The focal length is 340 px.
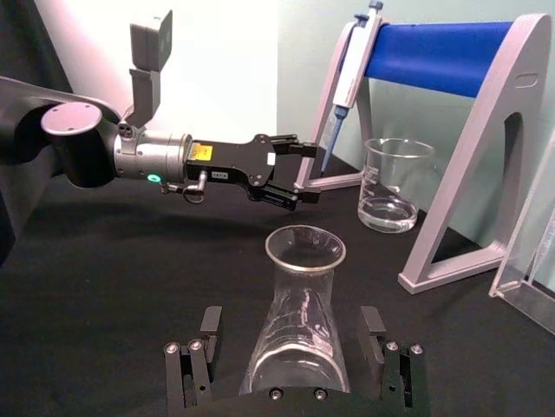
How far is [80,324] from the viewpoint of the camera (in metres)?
0.327

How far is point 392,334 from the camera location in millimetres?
323

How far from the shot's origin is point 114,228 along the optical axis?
48.8 cm

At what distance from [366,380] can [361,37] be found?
16.01 inches

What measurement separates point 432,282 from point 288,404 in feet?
1.082

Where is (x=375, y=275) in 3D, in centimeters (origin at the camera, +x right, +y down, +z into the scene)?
(11.8, 7.9, 40.2)

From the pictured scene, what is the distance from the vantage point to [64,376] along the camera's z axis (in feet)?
0.914

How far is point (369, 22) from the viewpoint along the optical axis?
1.443ft

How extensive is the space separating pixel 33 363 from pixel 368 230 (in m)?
0.411

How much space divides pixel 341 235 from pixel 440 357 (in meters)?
0.210

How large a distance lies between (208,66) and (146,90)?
0.761 meters

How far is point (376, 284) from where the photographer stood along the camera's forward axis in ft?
1.271

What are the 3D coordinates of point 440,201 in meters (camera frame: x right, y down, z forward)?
(0.168, -0.008, 0.346)

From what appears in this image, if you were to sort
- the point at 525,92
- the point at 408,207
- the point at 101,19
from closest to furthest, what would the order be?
1. the point at 525,92
2. the point at 408,207
3. the point at 101,19

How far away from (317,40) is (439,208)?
0.599 metres

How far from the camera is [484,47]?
319 mm

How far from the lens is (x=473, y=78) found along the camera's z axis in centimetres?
32.7

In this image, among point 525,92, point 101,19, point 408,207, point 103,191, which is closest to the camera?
point 525,92

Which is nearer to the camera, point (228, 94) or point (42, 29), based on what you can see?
point (42, 29)

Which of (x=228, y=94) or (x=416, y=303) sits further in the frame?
(x=228, y=94)

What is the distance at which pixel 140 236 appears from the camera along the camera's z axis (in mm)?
470

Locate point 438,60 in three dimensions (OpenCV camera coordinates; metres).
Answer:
(0.176, -0.160, 0.365)

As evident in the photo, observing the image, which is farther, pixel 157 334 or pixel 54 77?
pixel 54 77
